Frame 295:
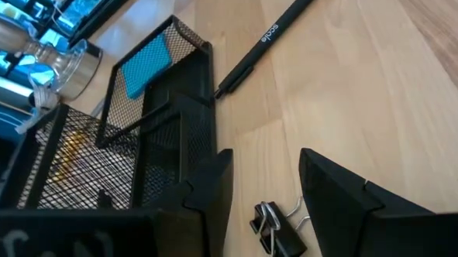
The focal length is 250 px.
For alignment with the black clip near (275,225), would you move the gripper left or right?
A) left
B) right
B
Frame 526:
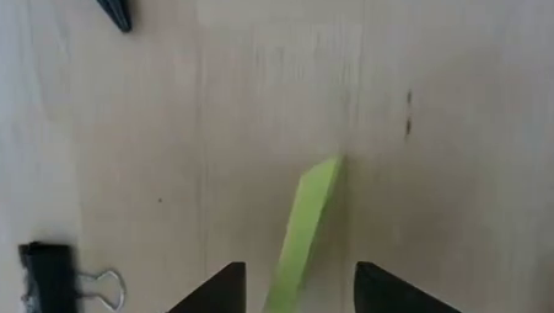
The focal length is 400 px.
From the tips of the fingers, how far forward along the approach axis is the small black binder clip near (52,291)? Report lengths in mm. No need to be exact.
27 mm.
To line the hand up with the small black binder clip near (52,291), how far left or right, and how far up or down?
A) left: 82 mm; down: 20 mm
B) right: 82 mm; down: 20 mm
A
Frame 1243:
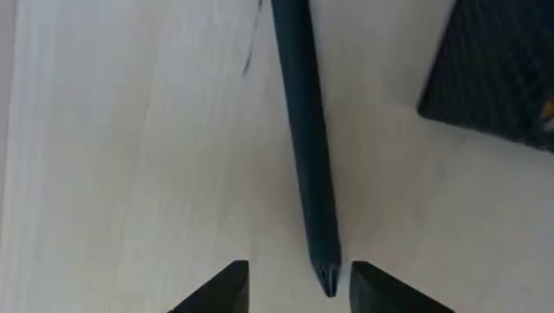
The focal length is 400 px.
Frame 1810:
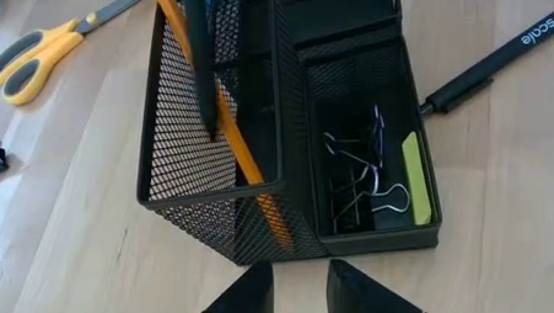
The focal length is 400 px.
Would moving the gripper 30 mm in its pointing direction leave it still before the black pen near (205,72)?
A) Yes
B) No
A
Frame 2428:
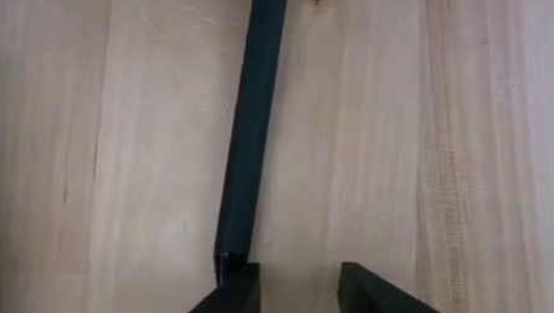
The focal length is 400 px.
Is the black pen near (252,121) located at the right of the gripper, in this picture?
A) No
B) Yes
A
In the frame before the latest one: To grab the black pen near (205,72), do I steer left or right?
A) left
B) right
A
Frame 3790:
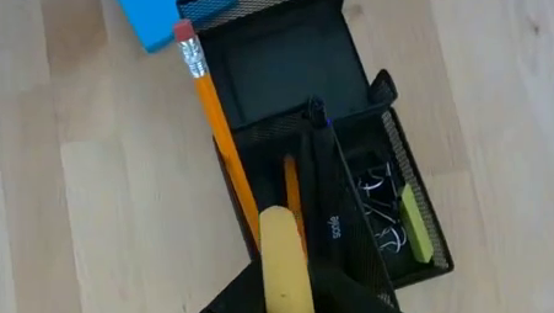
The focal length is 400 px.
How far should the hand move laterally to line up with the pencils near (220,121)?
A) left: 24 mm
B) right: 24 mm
A
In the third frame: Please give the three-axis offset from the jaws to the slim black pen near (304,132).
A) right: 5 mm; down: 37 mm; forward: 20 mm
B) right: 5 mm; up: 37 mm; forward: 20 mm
B
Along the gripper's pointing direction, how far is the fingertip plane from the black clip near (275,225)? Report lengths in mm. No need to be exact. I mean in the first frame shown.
19 mm.
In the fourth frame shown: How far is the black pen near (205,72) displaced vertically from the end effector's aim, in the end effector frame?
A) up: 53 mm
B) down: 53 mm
A
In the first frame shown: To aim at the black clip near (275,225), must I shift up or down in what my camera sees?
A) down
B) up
A
